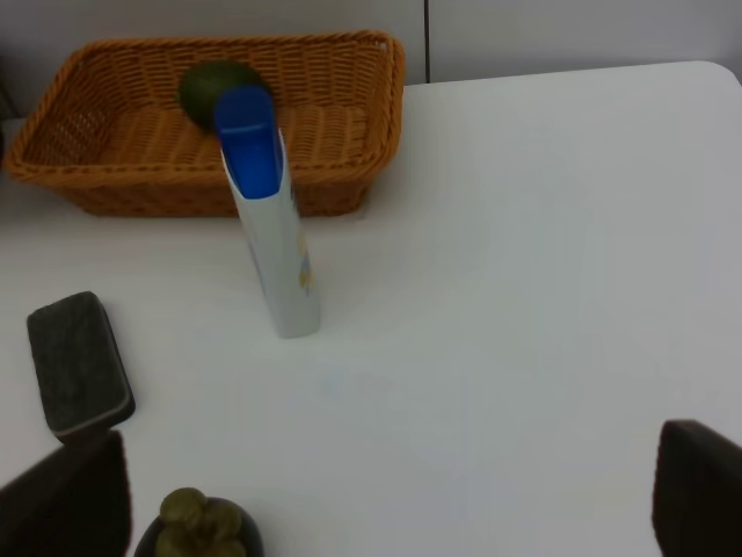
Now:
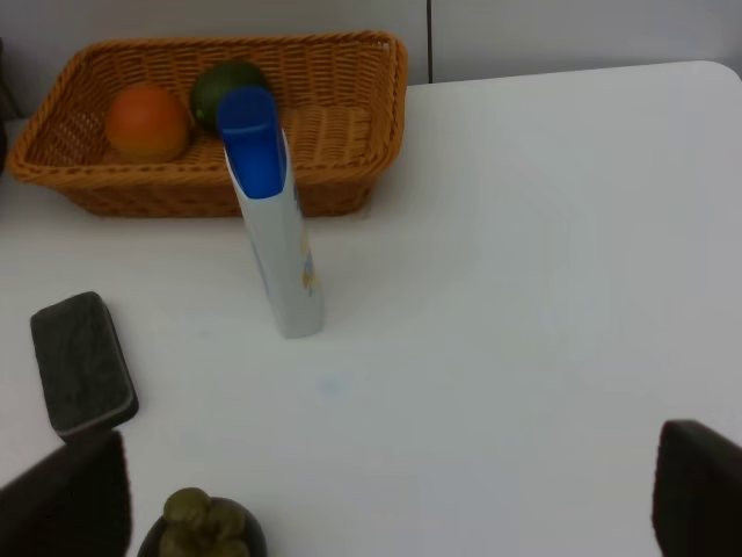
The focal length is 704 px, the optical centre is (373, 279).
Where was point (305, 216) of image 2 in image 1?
[302, 216]
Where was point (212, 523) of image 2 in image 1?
[209, 524]
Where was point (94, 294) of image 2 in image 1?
[91, 294]
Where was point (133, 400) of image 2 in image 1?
[130, 400]
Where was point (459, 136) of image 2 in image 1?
[457, 135]
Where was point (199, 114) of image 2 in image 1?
[197, 113]
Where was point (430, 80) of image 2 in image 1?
[428, 80]
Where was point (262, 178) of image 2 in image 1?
[258, 178]
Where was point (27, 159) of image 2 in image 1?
[23, 158]
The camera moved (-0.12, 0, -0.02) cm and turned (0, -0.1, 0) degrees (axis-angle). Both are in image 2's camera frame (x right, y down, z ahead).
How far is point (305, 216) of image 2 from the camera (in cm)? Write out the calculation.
Same point in image 1: (302, 216)
Lens distortion: small
With the camera's turn undone = (302, 216) rotated by (0, 0.1, 0) degrees = (303, 216)
Disparity in x = 303 - 305 = -2 px, too small to triangulate
Estimated depth ≈ 54.4 cm
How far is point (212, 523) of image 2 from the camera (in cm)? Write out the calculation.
Same point in image 1: (209, 524)
Lens distortion: small
With the camera's turn undone = (209, 524) rotated by (0, 0.1, 0) degrees = (210, 524)
Disparity in x = 210 - 212 = -2 px, too small to triangulate
Estimated depth ≈ 32.6 cm
